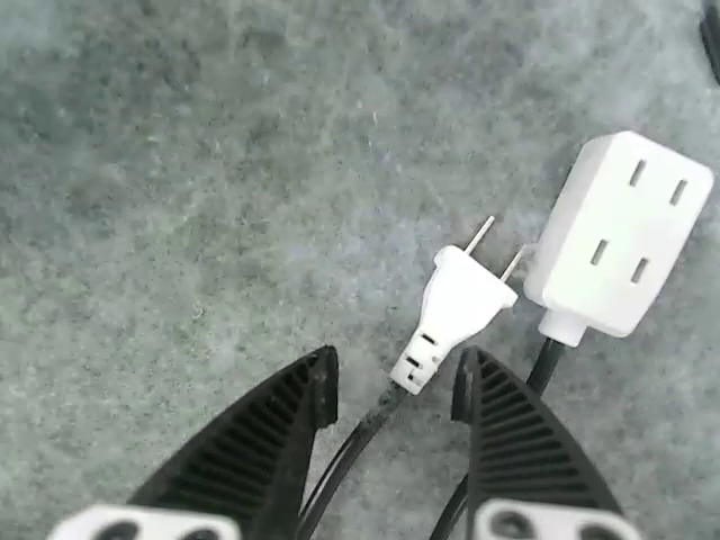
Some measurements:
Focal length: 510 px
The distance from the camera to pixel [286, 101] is 5.4 inches.
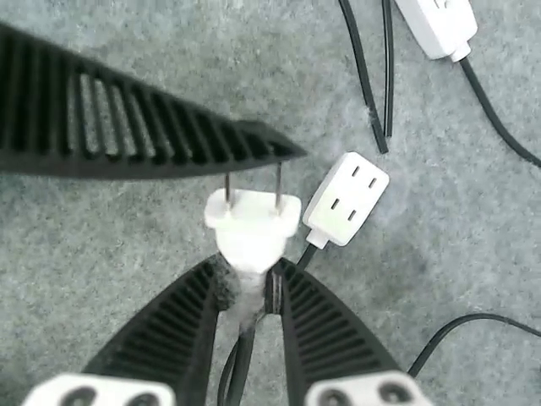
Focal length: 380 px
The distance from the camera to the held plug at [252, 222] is 4.0 inches.
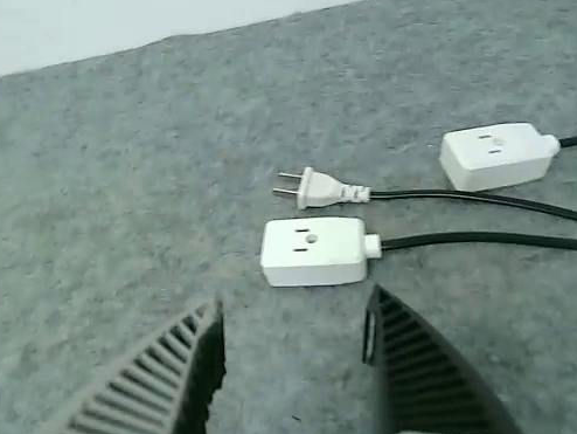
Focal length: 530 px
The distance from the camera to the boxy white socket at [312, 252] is 10.1 inches.
